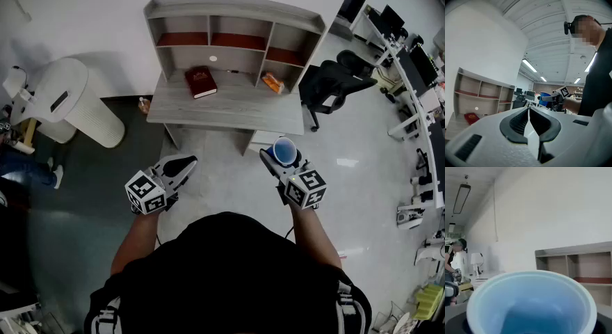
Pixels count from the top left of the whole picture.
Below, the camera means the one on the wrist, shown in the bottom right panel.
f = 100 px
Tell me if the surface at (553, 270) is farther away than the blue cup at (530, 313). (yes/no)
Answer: Yes.
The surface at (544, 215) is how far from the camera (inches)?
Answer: 39.2 inches.
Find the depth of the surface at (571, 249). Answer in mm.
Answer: 793 millimeters.
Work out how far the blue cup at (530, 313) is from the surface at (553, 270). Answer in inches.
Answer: 35.1 inches.
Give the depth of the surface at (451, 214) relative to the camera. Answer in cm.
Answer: 289.8 centimeters.
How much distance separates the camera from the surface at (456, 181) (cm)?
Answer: 156.3 centimeters.
